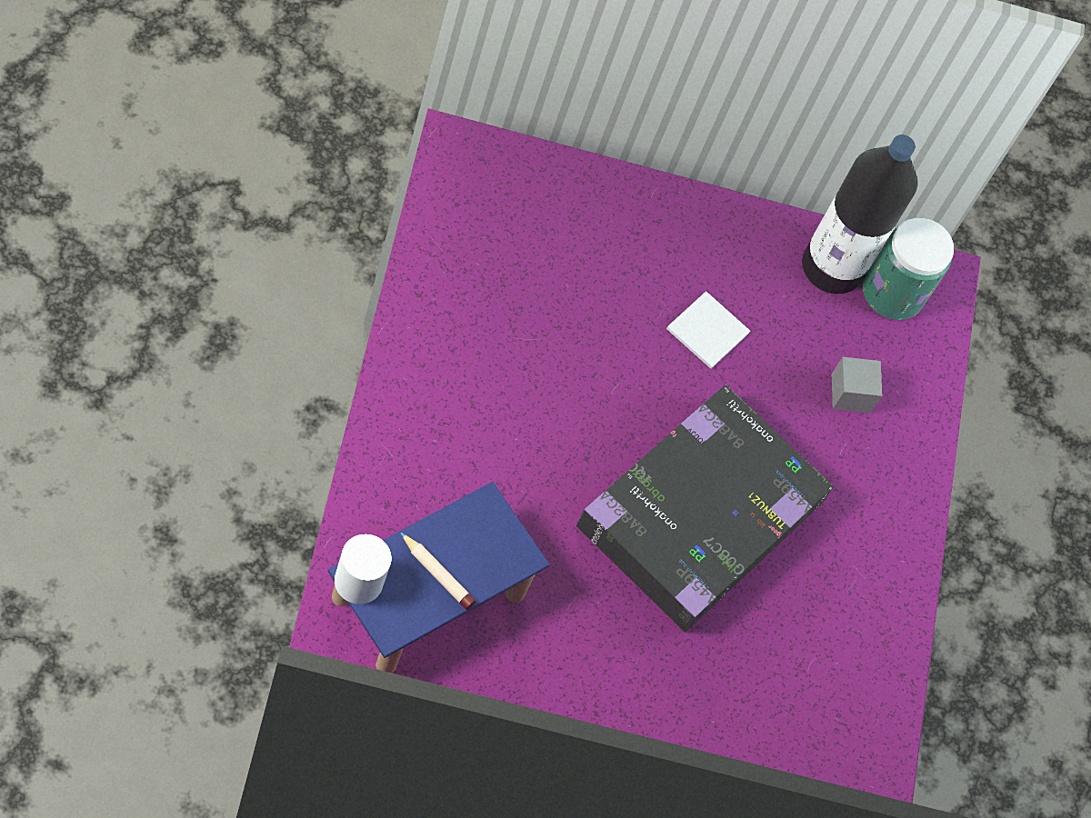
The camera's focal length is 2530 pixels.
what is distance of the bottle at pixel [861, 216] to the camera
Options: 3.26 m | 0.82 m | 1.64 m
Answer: 3.26 m
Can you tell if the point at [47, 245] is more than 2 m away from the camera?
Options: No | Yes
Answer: Yes
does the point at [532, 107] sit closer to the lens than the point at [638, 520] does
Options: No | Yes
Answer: No
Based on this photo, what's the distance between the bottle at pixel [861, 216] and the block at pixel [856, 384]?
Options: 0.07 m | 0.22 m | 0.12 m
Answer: 0.22 m
